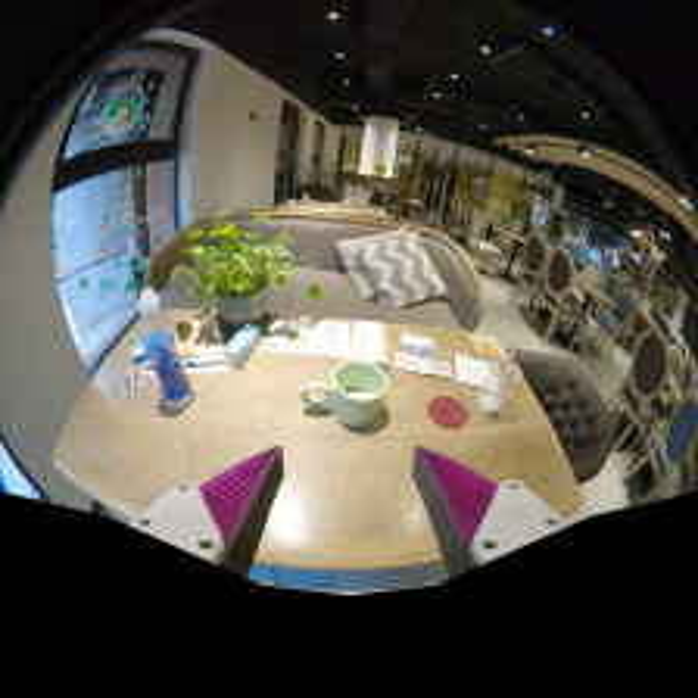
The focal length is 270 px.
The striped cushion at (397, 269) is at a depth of 53.3 inches.
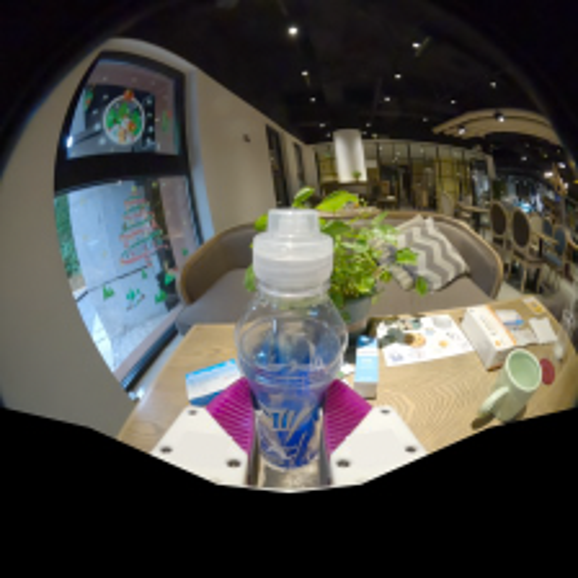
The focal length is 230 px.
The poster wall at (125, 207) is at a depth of 35.4 inches.
